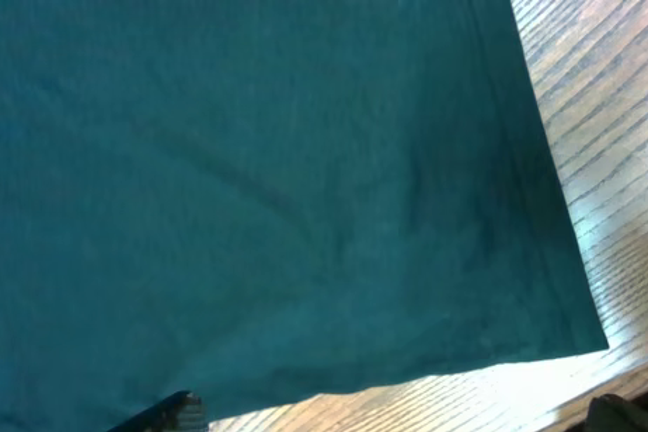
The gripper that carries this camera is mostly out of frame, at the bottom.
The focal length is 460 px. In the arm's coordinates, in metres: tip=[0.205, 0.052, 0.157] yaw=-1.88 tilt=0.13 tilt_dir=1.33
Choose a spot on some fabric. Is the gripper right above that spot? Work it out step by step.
Fabric: pixel (262, 230)
Spot straight below the gripper: (437, 184)
Offset right in the image: about -0.104 m
Offset up in the image: about -0.034 m
Image right, in the arm's axes = (cos(yaw), sin(yaw)) = (cos(-1.88), sin(-1.88)) = (-0.304, -0.953)
Image up, in the arm's axes = (-sin(yaw), cos(yaw)) = (0.953, -0.304)
Move = offset right * image right + offset up * image up = -0.104 * (-0.304, -0.953) + (-0.034) * (0.953, -0.304) = (-0.001, 0.109) m
Goal = tip + move = (0.205, 0.052) + (-0.001, 0.109) = (0.204, 0.161) m
Distance to move = sqrt((-0.001)^2 + 0.109^2) = 0.109 m
Lined up (within 0.02 m)? 0.109 >= 0.02, so no
